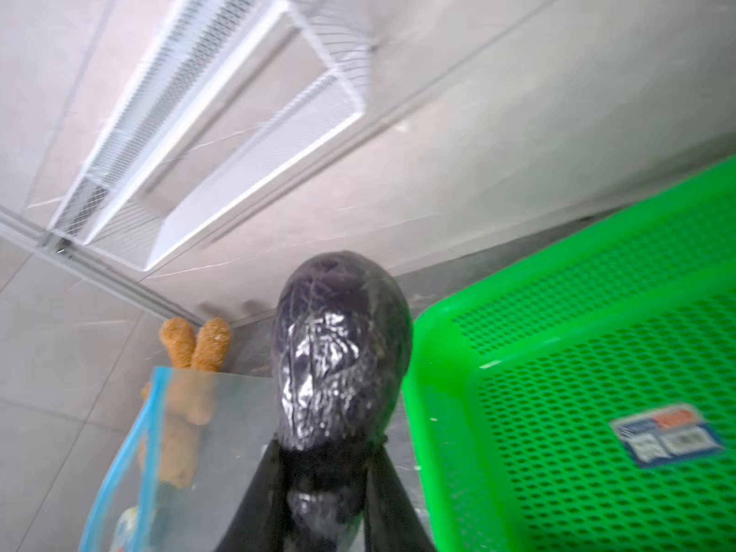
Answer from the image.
Input: Give me the direct distance from the eggplant near (x=339, y=344) to the sticker near (x=666, y=437). Roughly is fine.
Output: About 34 centimetres
Input: Check if the sticker near (x=666, y=437) is closer to camera than point (x=531, y=189). Answer yes or no.
Output: Yes
Input: How far is point (x=295, y=451) to point (x=577, y=462)? Roughly is fine.
Output: About 32 centimetres
Input: Along the viewing direction, how far away is the eggplant near (x=339, y=344)? Roughly is fine.
Output: About 7 centimetres
Input: Say how much deeper point (x=577, y=462) sits than point (x=295, y=451). Roughly is fine.
Output: About 23 centimetres
Input: how far away is point (x=36, y=31) from the camera in this shot
Roughly is fine.
Output: About 30 centimetres
Input: Point (x=332, y=265) is how far from the camera? Roughly is fine.
Output: About 7 centimetres
